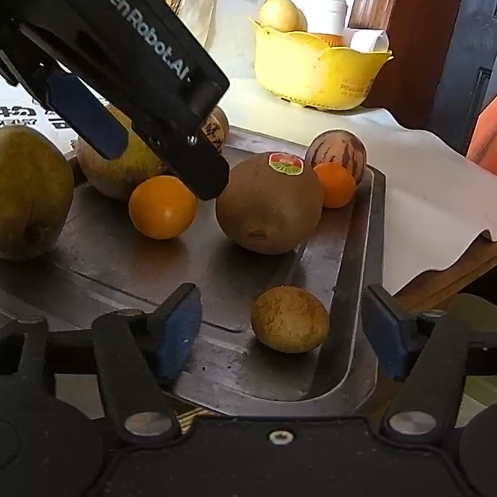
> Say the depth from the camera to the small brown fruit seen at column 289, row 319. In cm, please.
approx. 16.0 centimetres
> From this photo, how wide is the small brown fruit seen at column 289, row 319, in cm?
approx. 3.0 centimetres
